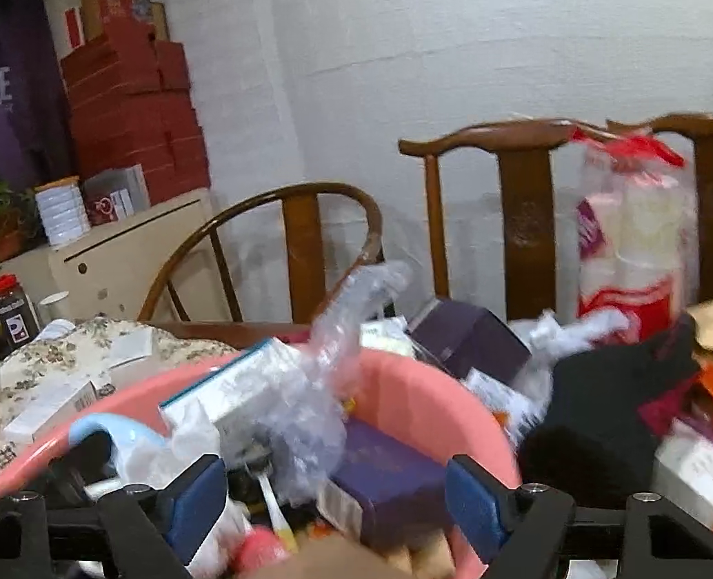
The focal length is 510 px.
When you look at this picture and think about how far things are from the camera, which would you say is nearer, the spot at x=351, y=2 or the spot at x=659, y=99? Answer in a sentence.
It's the spot at x=659, y=99.

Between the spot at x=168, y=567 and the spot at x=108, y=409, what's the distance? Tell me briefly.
roughly 35.9 centimetres

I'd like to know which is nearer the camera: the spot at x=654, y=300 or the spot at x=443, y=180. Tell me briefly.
The spot at x=654, y=300, it seems.

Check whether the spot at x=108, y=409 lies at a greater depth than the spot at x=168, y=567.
Yep

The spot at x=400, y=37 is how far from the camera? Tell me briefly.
Maybe 125.7 centimetres.

